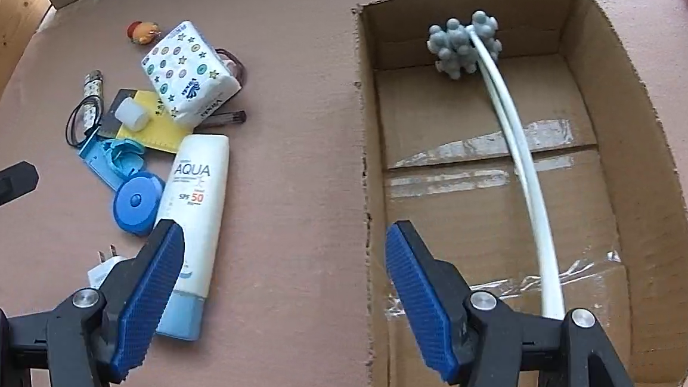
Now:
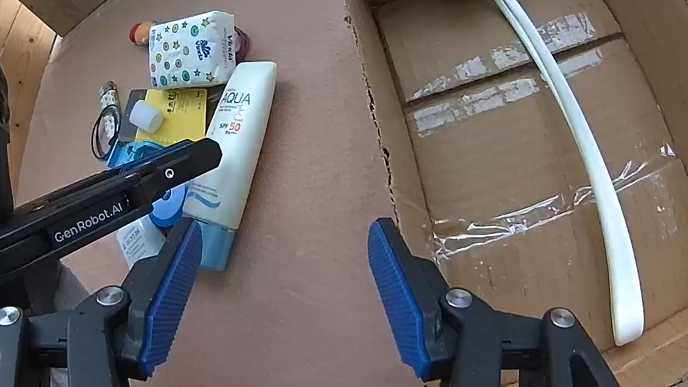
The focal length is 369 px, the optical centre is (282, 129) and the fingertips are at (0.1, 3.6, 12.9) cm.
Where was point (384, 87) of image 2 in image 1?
[373, 152]
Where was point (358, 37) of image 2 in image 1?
[363, 103]
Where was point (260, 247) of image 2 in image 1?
[221, 272]
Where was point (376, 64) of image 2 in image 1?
[371, 130]
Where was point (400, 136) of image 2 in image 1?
[377, 198]
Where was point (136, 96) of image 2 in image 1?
[125, 94]
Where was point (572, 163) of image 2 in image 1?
[524, 253]
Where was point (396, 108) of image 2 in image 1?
[378, 172]
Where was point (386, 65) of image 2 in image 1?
[376, 129]
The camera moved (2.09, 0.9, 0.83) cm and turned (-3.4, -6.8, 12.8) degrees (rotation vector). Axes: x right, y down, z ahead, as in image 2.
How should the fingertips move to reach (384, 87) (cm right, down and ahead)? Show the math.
In image 1: (373, 152)
Lens distortion: small
Without the rotation = (373, 152) rotated by (3.4, 6.8, -12.8) degrees = (421, 104)
Parallax in x = 421 - 384 = 37 px
Pixels from centre = 421 - 282 = 139 px
Depth = (focal length * move right - pixels from centre * move ahead) / parallax = (369 * 2.09 - 139 * 0.83) / 37 = (771.21 - 115.37) / 37 = 655.84 / 37 = 17.7 cm
Right of the camera: about 5.1 cm
Down from the camera: about -2.1 cm
From the fingertips = (right, down, depth) - fingertips = (5.1, -2.1, 17.7) - (0.1, 3.6, 12.9) = (5.0, -5.7, 4.8) cm
Is that point where the fingertips would close? no
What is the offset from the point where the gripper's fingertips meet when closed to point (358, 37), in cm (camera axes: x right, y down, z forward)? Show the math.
In image 1: (363, 103)
Lens distortion: small
Without the rotation = (363, 103) rotated by (3.4, 6.8, -12.8) degrees = (400, 57)
Parallax in x = 400 - 358 = 42 px
Pixels from centre = 400 - 282 = 118 px
Depth = (focal length * move right - pixels from centre * move ahead) / parallax = (369 * 2.09 - 118 * 0.83) / 42 = (771.21 - 97.94) / 42 = 673.27 / 42 = 16.0 cm
Right of the camera: about 3.4 cm
Down from the camera: about -4.1 cm
From the fingertips = (right, down, depth) - fingertips = (3.4, -4.1, 16.0) - (0.1, 3.6, 12.9) = (3.3, -7.7, 3.1) cm
Is that point where the fingertips would close? no
